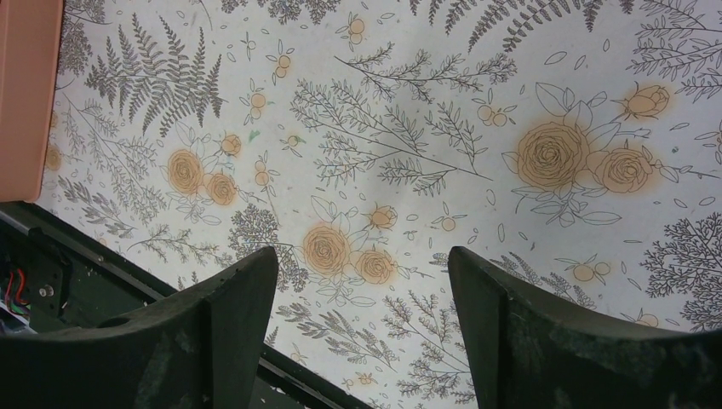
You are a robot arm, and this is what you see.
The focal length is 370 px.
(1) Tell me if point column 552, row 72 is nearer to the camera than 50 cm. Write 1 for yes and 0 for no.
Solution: 1
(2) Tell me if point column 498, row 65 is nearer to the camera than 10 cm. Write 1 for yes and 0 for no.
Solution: 0
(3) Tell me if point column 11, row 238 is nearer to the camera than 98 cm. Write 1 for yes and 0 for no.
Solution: 1
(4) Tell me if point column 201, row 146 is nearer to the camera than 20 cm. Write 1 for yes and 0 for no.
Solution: 0
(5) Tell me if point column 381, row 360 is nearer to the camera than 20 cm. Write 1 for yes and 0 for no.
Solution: 0
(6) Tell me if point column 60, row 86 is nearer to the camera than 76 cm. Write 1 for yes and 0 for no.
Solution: 1
